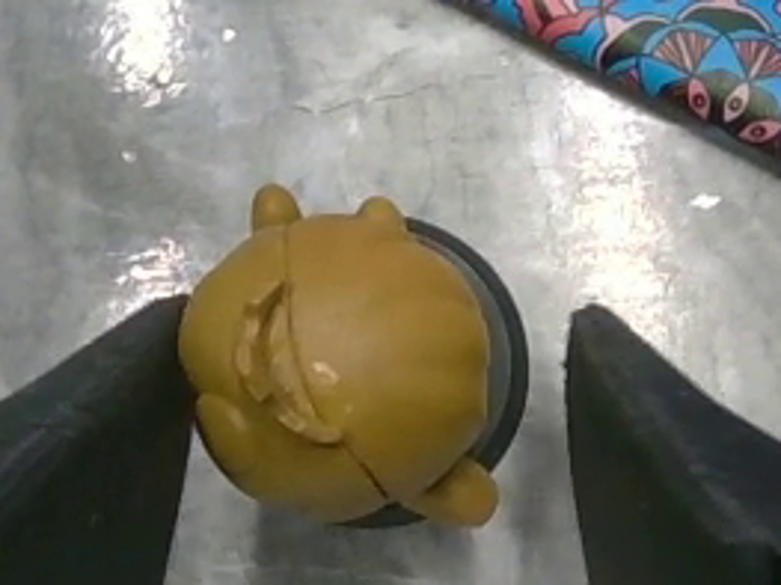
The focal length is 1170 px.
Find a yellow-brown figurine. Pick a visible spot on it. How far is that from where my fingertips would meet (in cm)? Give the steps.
Where the fingertips would meet: pixel (373, 329), depth ≈ 14.9 cm
Yellow-brown figurine: pixel (337, 345), depth ≈ 12.2 cm
Forward = object depth - fingertip depth = 12.2 - 14.9 = -2.7 cm
Right of the fingertips ≈ -0.3 cm
Down from the fingertips ≈ -0.2 cm
Distance = sqrt(forward^2 + right^2 + down^2) = sqrt((-2.7)^2 + (-0.3)^2 + (-0.2)^2) = 2.7 cm
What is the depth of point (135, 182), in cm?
18.8
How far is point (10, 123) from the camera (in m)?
0.19
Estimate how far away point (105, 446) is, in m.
0.11
